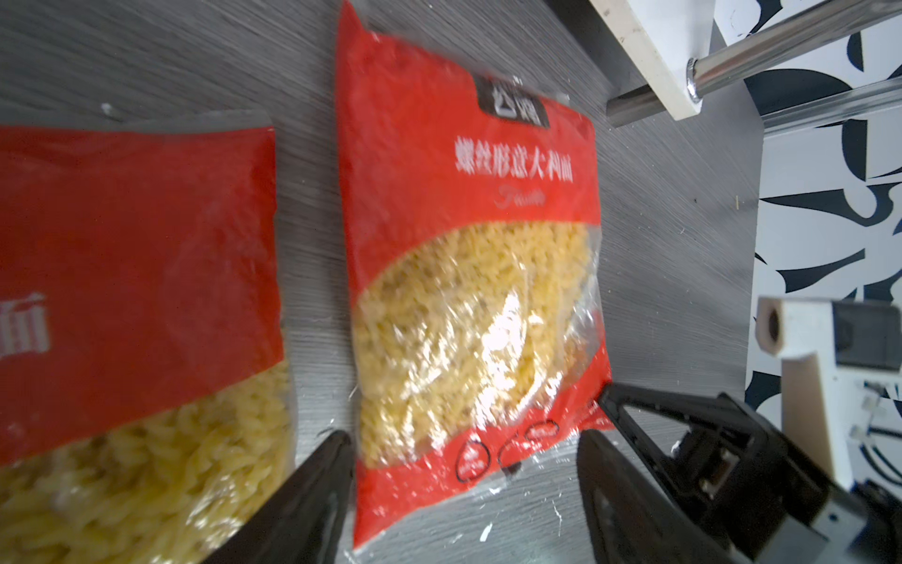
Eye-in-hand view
camera to the bag near 468,167 distance pls
=> Approx. 14.4 centimeters.
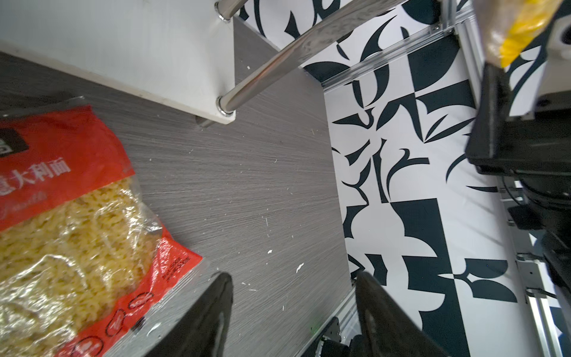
camera to the bag near 92,259 distance pls
=> Approx. 18.5 centimeters.
